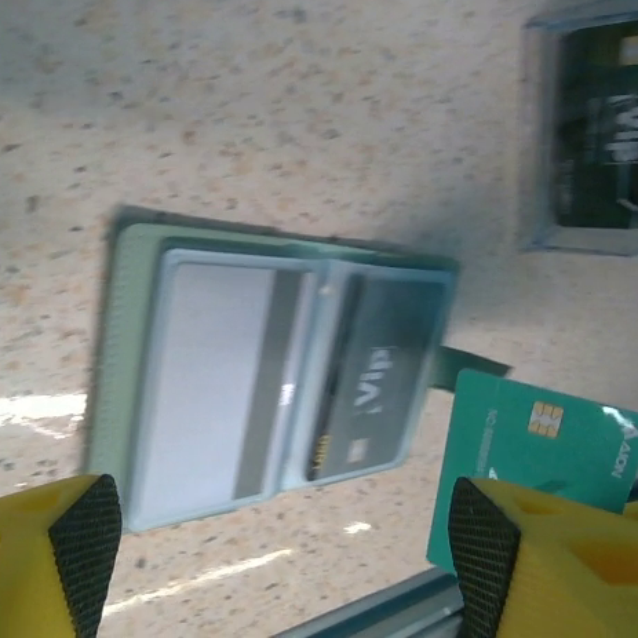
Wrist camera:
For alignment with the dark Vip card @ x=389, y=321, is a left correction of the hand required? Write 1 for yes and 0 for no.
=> 0
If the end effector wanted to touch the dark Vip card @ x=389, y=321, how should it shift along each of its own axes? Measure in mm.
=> 41 millimetres to the right, 30 millimetres down, 121 millimetres forward
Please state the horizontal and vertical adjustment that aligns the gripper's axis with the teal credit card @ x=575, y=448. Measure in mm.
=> 86 millimetres to the right, 37 millimetres down
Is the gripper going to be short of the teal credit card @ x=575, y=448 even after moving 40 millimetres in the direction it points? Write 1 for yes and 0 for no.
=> 1
